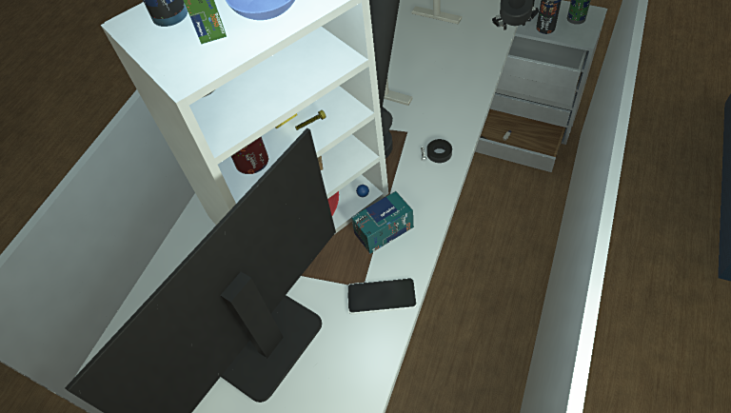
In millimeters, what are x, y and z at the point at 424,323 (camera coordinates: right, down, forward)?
(206, 411, 2012)

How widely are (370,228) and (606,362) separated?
1076 mm

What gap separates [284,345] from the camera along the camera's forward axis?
3.997 ft

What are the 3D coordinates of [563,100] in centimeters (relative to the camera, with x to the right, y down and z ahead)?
(73.3, -39.4, 212.0)

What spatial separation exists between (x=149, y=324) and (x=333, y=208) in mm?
597

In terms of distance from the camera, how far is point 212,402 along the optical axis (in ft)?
3.848

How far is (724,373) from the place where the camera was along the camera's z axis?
181.7 centimetres

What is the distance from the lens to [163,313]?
884 millimetres

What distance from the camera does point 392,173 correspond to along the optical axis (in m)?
1.472

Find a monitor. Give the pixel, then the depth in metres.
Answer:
(221, 307), 1.019 metres

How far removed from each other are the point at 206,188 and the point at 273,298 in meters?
0.262

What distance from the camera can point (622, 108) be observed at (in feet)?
3.704

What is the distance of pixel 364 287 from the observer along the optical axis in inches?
50.43

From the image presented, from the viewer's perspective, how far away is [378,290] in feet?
4.178

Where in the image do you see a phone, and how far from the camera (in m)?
(381, 296), 1.265 m

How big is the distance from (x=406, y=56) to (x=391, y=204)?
0.605m
